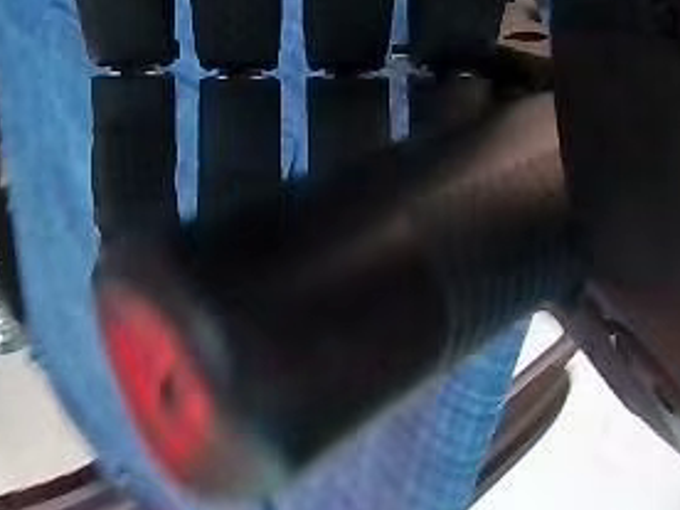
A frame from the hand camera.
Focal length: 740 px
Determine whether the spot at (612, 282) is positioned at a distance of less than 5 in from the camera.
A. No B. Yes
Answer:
B
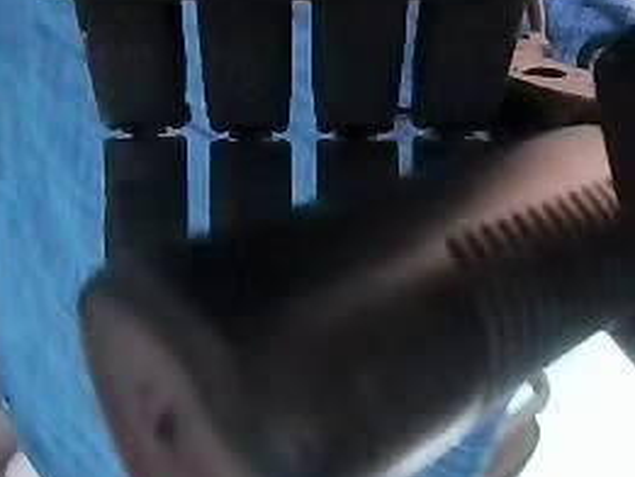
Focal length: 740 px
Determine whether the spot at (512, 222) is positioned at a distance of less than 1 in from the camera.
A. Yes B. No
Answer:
B
